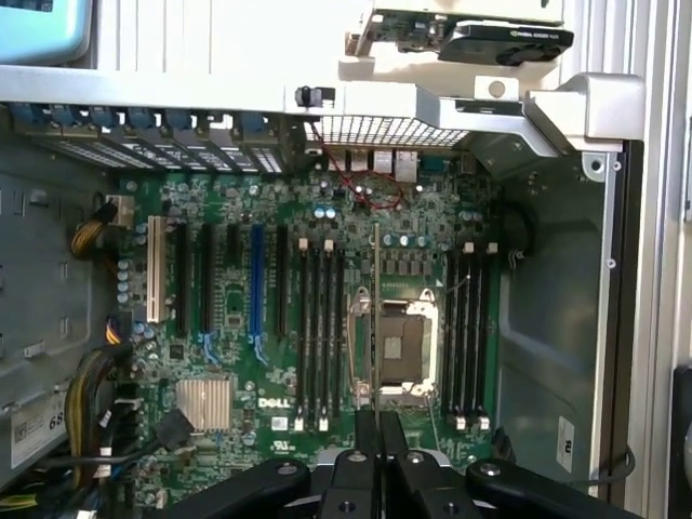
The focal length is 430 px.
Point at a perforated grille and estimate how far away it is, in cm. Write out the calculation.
Position in the image: (400, 135)
Edges: (317, 128), (465, 134)
Size in pixels = √((465 - 317)² + (134 - 128)²) = 148 px
Real size ≈ 10.4 cm
Depth = focal length · real size / size in pixels = 430 · 10.4 / 148 = 30.2 cm
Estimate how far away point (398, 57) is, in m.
0.364
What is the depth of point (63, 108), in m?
0.228
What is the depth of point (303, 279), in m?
0.363
